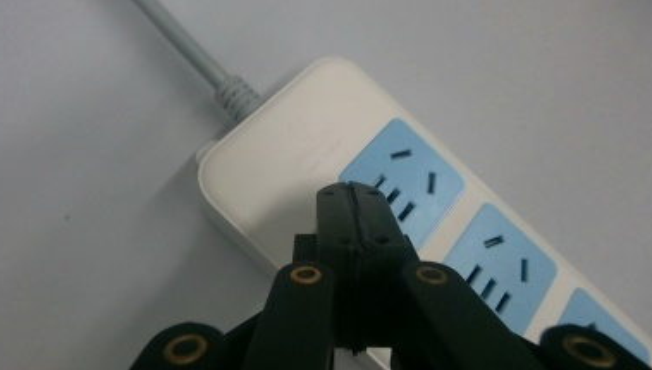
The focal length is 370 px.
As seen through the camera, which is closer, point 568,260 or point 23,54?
point 23,54

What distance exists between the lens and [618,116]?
0.660ft

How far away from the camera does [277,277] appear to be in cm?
6.7

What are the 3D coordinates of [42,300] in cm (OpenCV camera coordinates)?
(-8.7, 3.5, 11.0)

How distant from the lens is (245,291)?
126mm

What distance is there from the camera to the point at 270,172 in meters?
0.11

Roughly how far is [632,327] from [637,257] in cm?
6.4

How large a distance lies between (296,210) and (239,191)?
0.058ft

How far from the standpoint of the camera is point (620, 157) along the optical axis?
0.19 meters

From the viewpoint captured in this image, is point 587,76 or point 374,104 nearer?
point 374,104

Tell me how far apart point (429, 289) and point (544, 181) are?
139 mm

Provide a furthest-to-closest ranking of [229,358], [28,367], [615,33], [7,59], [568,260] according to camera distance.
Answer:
[615,33] > [568,260] > [7,59] > [28,367] > [229,358]

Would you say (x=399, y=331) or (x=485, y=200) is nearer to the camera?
(x=399, y=331)

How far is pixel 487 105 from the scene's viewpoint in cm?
18.0

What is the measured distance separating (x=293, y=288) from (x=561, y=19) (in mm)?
229

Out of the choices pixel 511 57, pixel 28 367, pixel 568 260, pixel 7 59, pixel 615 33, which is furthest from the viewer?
pixel 615 33

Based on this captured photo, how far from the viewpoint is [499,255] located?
12.3 centimetres

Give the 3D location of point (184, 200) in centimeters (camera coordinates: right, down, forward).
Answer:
(-5.0, 0.5, 13.0)

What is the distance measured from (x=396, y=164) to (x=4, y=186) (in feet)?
0.42

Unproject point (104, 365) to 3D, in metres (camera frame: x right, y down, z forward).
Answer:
(-0.068, 0.055, 0.110)

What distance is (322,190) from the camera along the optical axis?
113 mm

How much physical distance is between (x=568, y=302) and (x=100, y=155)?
166 millimetres

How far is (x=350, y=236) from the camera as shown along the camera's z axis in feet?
0.26
